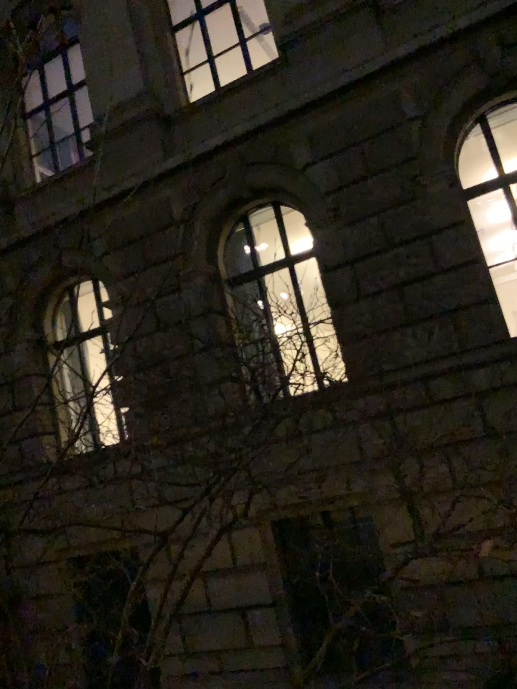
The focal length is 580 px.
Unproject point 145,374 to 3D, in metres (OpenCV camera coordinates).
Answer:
(-0.23, 0.08, 1.21)

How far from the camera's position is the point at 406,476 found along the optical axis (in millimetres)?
1591

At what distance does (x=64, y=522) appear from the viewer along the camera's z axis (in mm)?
1359

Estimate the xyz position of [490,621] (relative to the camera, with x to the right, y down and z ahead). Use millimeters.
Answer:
(777, 950, 1923)

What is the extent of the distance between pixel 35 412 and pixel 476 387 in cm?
102

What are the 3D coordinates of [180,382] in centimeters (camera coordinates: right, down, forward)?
(-17, 10, 125)

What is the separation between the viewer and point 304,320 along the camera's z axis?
1.12m

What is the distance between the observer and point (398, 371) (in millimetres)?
1313

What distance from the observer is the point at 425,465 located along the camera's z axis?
1.59m

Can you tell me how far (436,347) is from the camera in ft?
5.04

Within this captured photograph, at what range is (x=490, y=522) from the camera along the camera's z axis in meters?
1.21

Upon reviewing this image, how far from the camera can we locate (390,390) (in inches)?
45.2

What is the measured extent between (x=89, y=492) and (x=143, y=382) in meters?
0.27

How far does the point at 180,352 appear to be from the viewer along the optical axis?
4.10 feet
